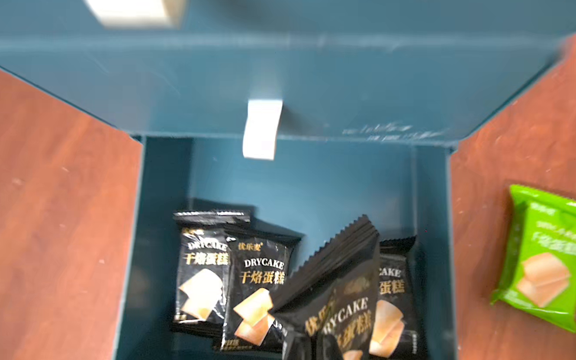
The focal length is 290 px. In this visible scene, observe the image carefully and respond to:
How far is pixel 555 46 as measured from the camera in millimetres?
66

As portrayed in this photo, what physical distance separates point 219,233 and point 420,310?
0.147 m

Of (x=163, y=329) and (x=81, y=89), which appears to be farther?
(x=163, y=329)

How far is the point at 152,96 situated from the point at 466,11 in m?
0.112

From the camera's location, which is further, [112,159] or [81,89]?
[112,159]

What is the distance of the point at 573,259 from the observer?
16.4 centimetres

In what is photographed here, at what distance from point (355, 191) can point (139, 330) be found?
6.58 inches

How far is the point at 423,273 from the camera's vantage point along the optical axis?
0.183m

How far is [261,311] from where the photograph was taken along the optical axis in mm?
195

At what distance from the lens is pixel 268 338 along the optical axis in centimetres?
19.2

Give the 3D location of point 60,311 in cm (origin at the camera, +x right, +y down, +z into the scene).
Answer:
(-18.0, 9.9, 25.1)

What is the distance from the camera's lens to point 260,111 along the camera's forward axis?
0.376ft

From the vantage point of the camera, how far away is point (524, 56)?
7.1 cm

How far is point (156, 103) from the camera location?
0.131 meters

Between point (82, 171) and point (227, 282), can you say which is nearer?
point (227, 282)

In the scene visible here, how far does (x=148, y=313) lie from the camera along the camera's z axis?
0.645 feet

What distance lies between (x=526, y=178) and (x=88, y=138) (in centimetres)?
36.5

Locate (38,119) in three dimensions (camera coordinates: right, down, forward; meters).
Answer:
(-0.228, -0.052, 0.298)

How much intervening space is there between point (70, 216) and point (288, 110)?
0.242m

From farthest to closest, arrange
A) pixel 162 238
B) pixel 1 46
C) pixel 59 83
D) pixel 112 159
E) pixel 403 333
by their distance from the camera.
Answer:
pixel 112 159, pixel 162 238, pixel 403 333, pixel 59 83, pixel 1 46

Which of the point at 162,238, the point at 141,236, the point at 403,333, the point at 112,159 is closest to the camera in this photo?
the point at 403,333

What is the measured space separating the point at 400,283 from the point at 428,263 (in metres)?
0.022

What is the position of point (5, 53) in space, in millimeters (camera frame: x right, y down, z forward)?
(-87, -37, 102)
